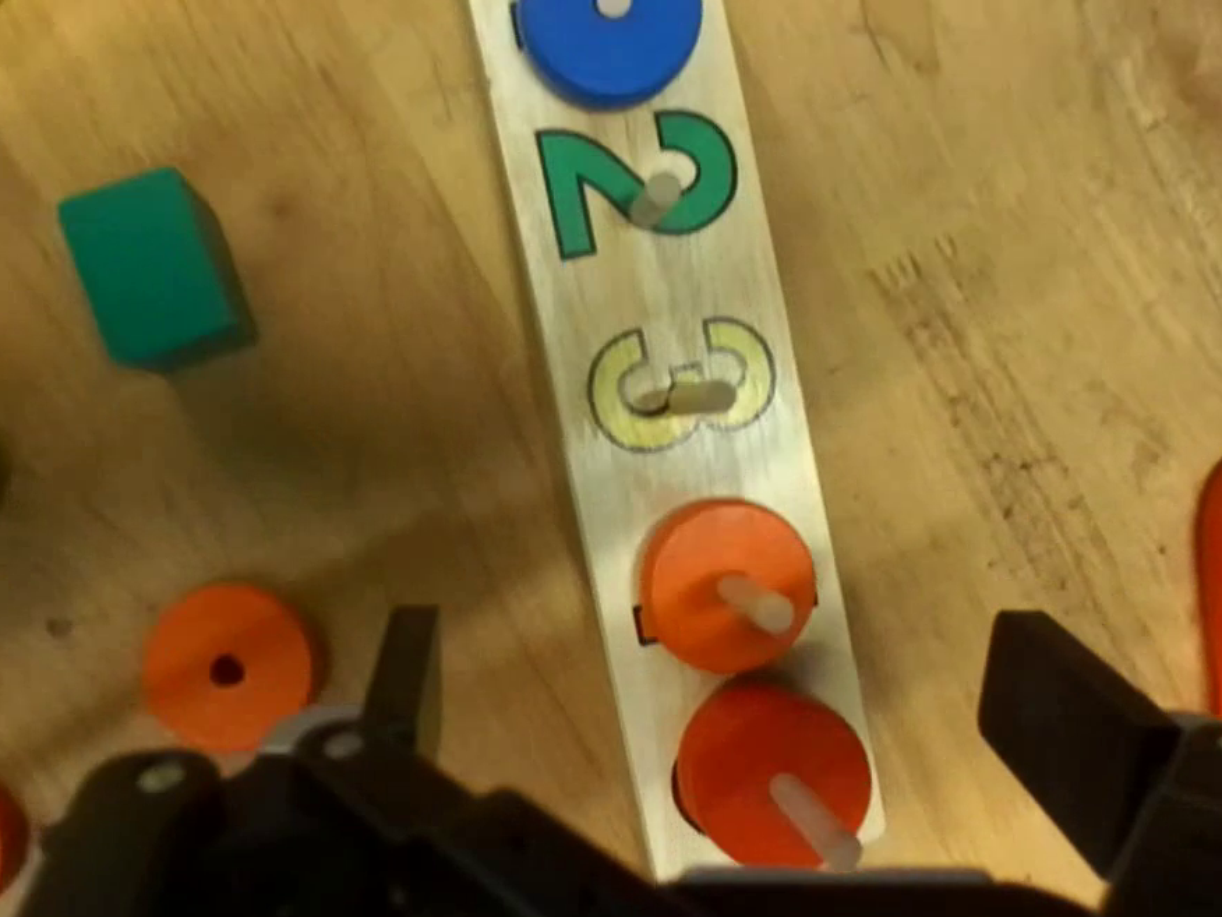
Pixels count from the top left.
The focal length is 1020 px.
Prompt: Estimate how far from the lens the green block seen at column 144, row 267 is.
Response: 19.0 cm or so.

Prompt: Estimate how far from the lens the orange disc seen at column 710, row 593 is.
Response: 21.7 cm or so.

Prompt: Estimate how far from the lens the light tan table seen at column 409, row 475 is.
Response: 23.0 cm or so.

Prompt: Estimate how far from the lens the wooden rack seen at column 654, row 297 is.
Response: 22.0 cm or so.

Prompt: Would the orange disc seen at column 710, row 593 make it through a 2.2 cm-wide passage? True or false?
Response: False

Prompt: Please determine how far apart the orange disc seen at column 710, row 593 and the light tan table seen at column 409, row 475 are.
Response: ~7.1 cm

